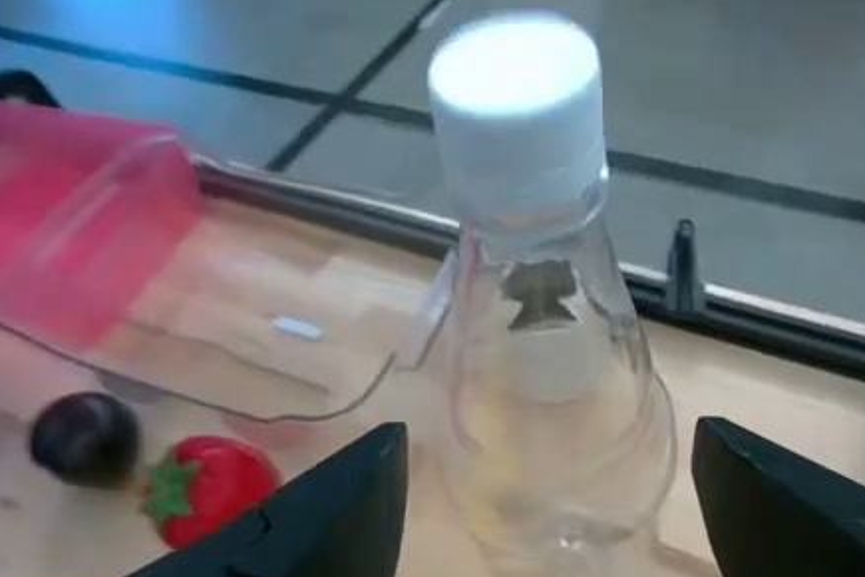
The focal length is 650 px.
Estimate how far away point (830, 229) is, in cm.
160.0
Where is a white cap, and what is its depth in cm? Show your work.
Pixel: (514, 70)
Edges: (436, 125), (601, 102)
Size in the image = √((601 - 436)² + (125 - 102)²) = 167 px
Actual size ≈ 2.8 cm
Distance = focal length · actual size / size in the image = 650 · 2.8 / 167 = 10.9 cm
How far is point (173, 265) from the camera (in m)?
0.514
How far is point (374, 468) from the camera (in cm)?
8.6
